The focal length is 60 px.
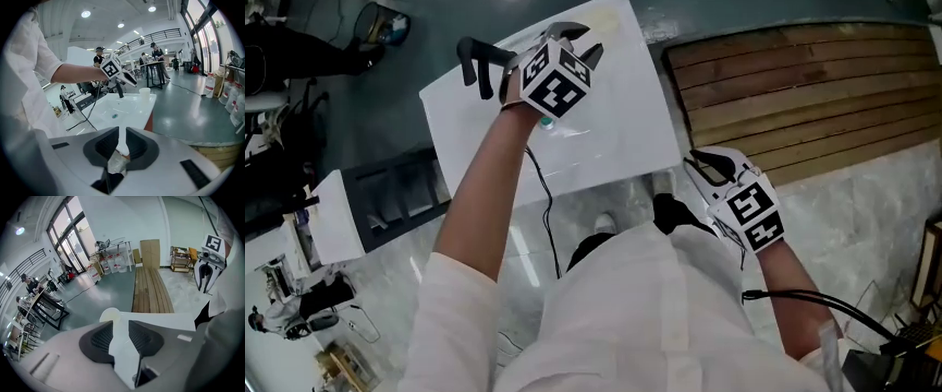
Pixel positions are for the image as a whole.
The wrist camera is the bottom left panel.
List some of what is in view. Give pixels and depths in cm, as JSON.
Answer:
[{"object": "cup", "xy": [110, 313], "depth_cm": 26.5}]

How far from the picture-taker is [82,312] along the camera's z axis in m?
0.974

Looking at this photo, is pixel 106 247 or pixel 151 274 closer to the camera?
pixel 106 247

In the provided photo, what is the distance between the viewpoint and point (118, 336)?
0.194m

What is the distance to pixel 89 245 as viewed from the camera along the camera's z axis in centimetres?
195.5

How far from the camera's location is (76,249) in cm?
216.1

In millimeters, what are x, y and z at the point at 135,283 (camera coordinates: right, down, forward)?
(318, -224, 1292)

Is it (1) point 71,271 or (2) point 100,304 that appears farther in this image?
(1) point 71,271

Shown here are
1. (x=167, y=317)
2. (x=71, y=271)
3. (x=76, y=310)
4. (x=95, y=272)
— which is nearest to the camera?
(x=167, y=317)

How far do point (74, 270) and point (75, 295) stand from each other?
2725 millimetres

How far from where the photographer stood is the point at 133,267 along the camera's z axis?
177.1 cm

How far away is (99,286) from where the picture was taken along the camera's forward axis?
4.795ft

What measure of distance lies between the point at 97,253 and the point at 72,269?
2.714m

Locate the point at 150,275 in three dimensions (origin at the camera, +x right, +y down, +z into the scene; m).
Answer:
(0.856, -0.535, 1.547)

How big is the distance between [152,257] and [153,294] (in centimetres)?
146.8

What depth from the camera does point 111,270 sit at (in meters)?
1.788

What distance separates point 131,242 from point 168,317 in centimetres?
214.8

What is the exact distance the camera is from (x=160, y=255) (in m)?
1.532
